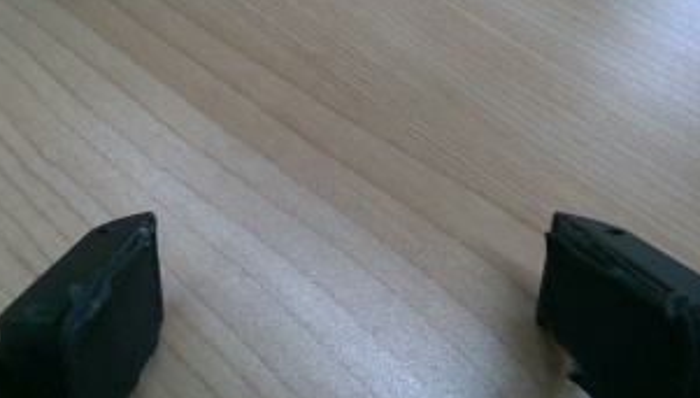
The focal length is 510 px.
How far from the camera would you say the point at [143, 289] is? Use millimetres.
That's 75 millimetres.
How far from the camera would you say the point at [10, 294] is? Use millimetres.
That's 99 millimetres.
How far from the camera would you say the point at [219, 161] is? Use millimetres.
That's 120 millimetres.
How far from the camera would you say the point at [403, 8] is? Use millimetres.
That's 151 millimetres.
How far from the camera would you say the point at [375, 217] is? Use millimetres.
That's 115 millimetres.
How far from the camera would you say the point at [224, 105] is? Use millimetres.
That's 128 millimetres.
